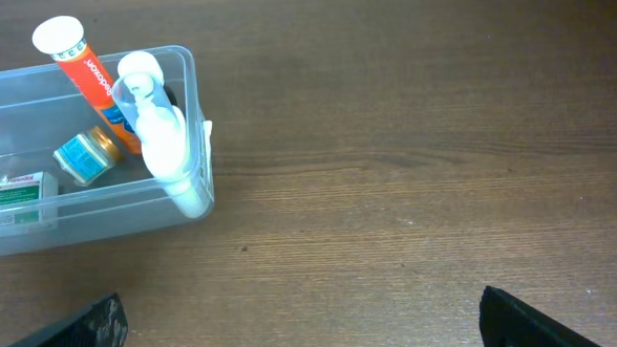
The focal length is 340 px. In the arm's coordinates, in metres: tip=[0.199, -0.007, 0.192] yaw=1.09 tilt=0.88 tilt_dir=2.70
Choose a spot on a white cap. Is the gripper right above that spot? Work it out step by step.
White cap: pixel (59, 31)
Going straight down, the gripper lands at: (298, 339)
Error right in the image ~ -0.171 m
Error up in the image ~ 0.196 m
Image right, in the arm's axes = (cos(yaw), sin(yaw)) = (cos(1.09), sin(1.09)) = (0.462, 0.887)
Image up, in the arm's axes = (-sin(yaw), cos(yaw)) = (-0.887, 0.462)
Move = error right * image right + error up * image up = -0.171 * (0.462, 0.887) + 0.196 * (-0.887, 0.462) = (-0.253, -0.061) m
New position = tip + move = (0.199, -0.007) + (-0.253, -0.061) = (-0.054, -0.068) m
Length of the move = sqrt((-0.253)**2 + (-0.061)**2) = 0.260 m
Lined up (within 0.02 m)? 0.260 >= 0.02, so no
